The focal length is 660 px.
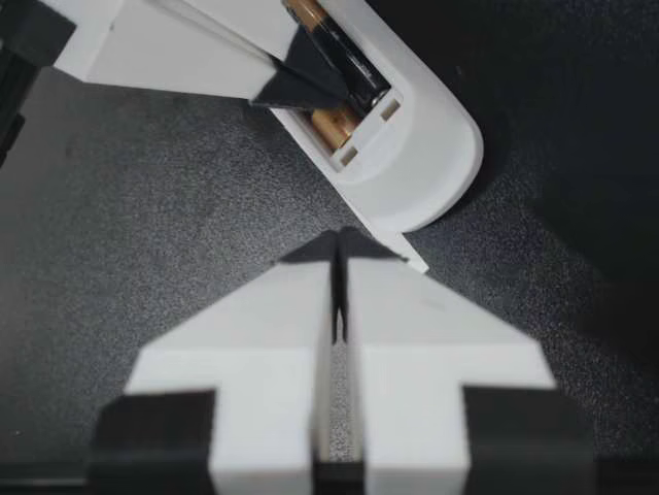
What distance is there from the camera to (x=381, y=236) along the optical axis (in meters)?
0.227

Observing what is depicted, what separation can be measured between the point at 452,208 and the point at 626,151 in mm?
54

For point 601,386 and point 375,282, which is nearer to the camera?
point 375,282

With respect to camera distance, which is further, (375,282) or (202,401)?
(375,282)

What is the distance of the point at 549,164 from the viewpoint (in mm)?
198

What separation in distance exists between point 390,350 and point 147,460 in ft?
0.084

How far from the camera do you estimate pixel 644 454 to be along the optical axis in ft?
0.621

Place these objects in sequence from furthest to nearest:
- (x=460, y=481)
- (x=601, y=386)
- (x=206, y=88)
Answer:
(x=601, y=386), (x=206, y=88), (x=460, y=481)

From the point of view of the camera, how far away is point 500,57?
204mm

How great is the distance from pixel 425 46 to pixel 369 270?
0.474ft

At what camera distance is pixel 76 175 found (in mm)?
306

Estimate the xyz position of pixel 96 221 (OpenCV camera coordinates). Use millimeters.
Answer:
(-105, -16, 300)

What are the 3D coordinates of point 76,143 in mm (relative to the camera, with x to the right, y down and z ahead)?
(-116, -53, 305)

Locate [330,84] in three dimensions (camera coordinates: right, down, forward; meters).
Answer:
(0.001, -0.050, 0.189)

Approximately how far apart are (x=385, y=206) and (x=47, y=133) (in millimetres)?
192

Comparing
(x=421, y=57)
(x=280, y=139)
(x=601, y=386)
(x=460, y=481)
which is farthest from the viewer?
(x=280, y=139)

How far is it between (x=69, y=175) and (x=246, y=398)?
276mm

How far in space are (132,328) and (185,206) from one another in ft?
0.204

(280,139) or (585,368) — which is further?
(280,139)

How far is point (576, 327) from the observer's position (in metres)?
0.196

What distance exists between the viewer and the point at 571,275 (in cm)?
19.6

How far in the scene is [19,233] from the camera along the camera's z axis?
33.0cm

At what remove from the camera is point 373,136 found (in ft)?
0.659
